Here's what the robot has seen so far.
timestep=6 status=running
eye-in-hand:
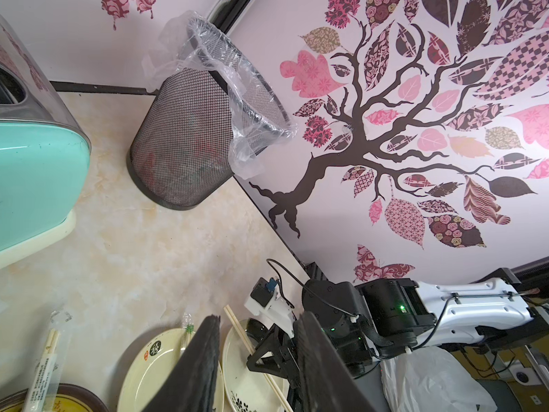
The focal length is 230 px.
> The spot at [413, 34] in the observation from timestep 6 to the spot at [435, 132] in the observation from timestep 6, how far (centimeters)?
23.1 centimeters
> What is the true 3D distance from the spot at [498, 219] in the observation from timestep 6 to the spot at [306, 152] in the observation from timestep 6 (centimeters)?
53.6 centimeters
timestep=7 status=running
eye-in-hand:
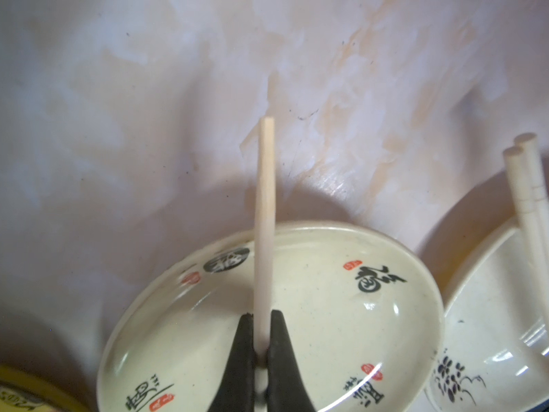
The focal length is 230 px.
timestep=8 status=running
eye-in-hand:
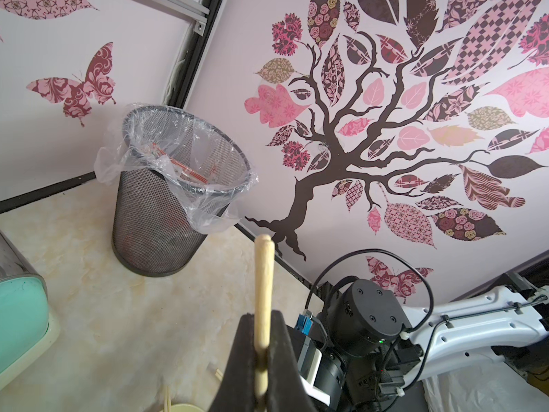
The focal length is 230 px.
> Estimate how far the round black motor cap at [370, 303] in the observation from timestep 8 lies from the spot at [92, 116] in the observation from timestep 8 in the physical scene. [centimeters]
66.1 centimeters
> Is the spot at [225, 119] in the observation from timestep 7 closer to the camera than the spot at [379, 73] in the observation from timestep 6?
yep
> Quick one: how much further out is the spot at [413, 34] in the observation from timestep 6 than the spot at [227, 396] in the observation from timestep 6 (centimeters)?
21.3 centimeters
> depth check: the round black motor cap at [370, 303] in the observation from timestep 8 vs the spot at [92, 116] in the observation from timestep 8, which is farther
the spot at [92, 116] in the observation from timestep 8
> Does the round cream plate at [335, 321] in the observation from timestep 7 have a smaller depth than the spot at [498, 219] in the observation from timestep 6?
yep
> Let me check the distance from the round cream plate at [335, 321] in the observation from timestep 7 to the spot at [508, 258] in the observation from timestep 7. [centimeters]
10.4 centimeters
